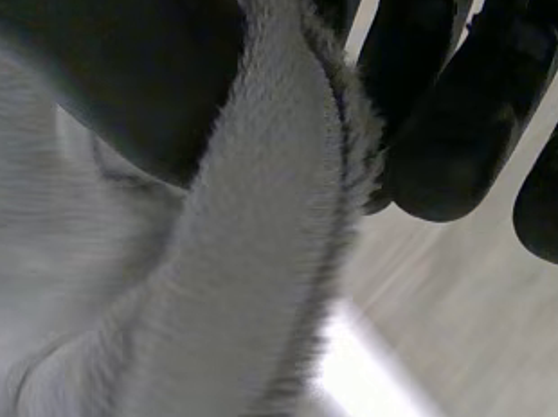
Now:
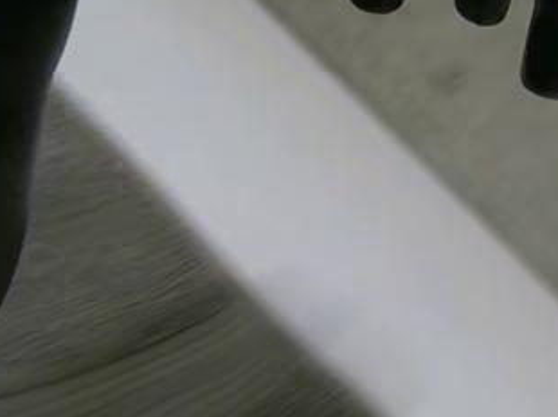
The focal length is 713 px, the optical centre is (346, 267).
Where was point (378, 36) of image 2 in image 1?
[486, 385]
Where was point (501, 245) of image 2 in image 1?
out of view
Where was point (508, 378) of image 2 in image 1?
out of view
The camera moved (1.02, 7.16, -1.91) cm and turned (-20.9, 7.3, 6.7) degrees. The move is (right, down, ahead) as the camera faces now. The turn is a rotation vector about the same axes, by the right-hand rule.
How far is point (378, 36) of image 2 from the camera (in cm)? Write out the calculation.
In image 1: (486, 385)
Lens distortion: small
Without the rotation = (486, 385) rotated by (20.9, -7.3, -6.7) degrees = (391, 111)
Shift in y = 111 - 36 = 75 px
Pixels from centre = 111 - 267 = -156 px
Depth = (focal length * move down - pixels from centre * move ahead) / shift = (713 * 7.16 - (-156) * (-1.91)) / 75 = (5105.08 - 297.96) / 75 = 4807.12 / 75 = 64.1 cm
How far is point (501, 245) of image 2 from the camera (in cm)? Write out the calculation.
In image 1: out of view, so can't triangulate
Depth ≈ 62.7 cm
